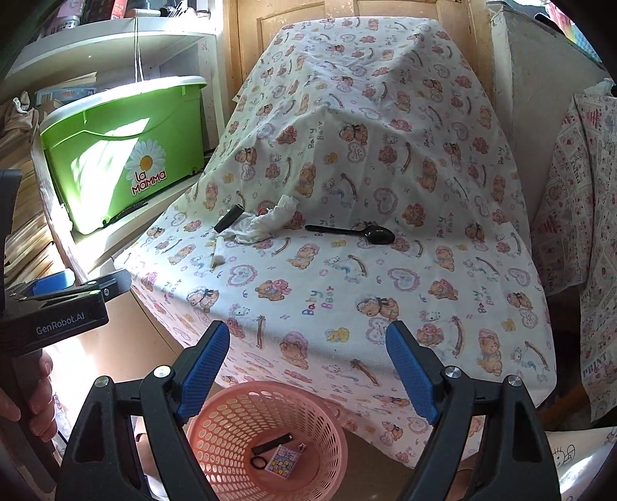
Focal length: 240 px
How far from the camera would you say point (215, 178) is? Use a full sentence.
Point (215, 178) has a depth from the camera of 352 mm.
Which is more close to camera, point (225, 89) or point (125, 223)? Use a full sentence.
Of point (225, 89) and point (125, 223), nearest the camera position is point (125, 223).
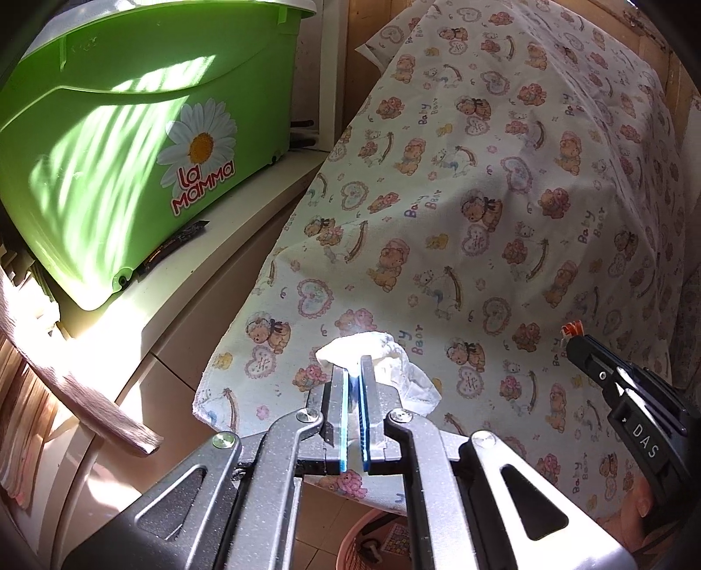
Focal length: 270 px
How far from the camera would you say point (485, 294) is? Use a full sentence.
Point (485, 294) has a depth from the camera of 221 mm.
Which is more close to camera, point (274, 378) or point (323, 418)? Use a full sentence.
Of point (274, 378) and point (323, 418), nearest the camera position is point (323, 418).
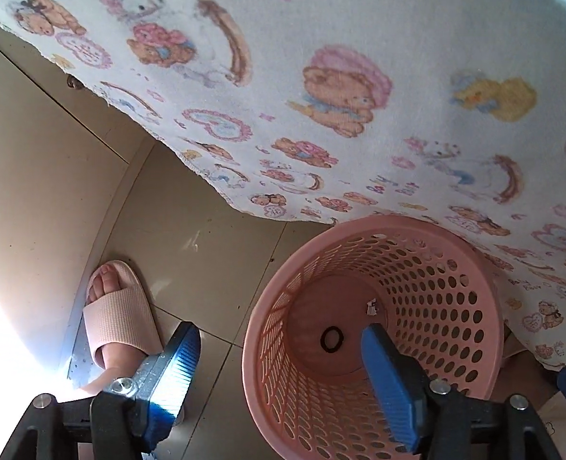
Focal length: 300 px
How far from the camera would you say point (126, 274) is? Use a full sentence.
Point (126, 274) has a depth from the camera of 399 mm.
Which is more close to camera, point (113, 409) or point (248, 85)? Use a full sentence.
Of point (113, 409) and point (248, 85), nearest the camera position is point (113, 409).
